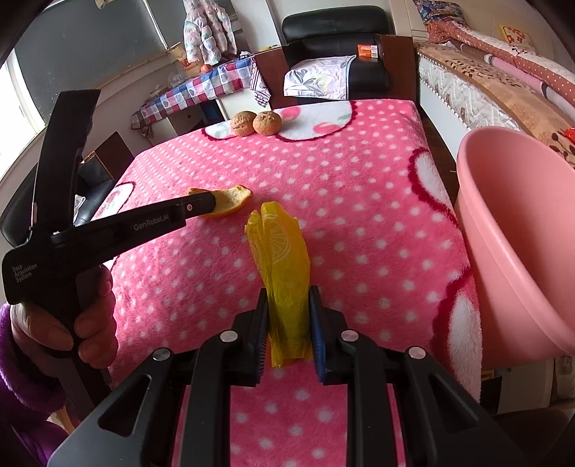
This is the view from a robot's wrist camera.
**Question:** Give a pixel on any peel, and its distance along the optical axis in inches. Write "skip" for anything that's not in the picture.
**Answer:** (235,200), 7 inches

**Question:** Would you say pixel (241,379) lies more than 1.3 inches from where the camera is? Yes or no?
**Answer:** yes

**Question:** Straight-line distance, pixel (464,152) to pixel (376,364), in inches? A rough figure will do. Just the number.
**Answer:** 6

